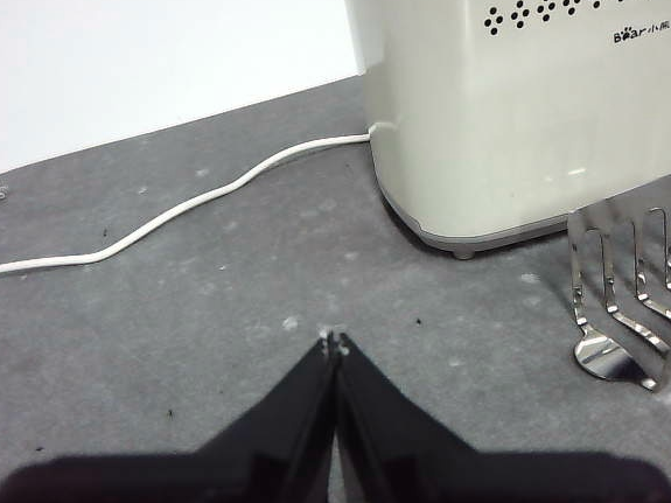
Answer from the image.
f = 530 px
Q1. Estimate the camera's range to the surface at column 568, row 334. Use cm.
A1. 27.5 centimetres or so.

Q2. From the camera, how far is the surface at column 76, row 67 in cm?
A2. Looks like 67.2 centimetres.

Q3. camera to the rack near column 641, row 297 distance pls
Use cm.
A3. Somewhere near 28.6 centimetres.

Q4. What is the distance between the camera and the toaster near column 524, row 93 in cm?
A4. Approximately 27.6 centimetres.

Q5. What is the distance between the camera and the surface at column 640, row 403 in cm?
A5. About 23.5 centimetres from the camera.

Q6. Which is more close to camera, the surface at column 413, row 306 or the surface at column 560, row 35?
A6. Should be the surface at column 560, row 35.

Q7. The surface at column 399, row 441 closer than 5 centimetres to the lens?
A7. No

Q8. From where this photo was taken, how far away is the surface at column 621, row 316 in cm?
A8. Looks like 27.8 centimetres.

